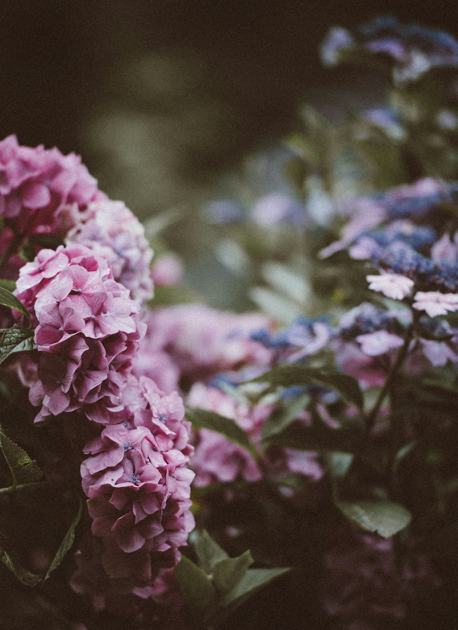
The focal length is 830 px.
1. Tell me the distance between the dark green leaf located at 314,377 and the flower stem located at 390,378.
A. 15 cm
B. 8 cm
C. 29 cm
B
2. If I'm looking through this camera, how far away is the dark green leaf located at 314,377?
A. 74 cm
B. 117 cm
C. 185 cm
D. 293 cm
A
